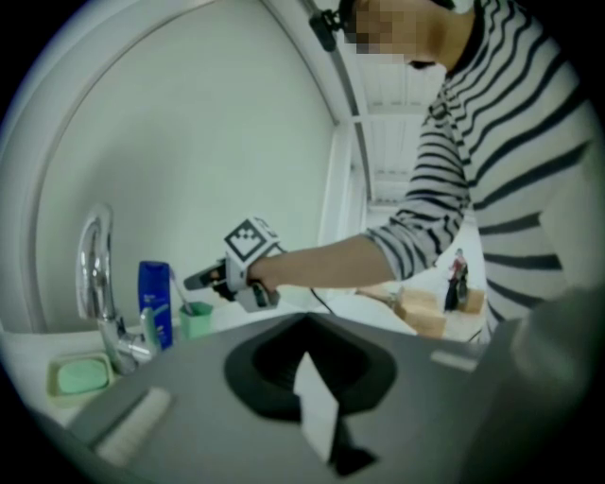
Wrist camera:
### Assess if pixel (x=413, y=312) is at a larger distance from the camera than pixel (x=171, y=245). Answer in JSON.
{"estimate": true}

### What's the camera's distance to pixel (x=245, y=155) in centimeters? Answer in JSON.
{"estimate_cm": 49.8}

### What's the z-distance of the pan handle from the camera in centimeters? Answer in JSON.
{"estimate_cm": null}

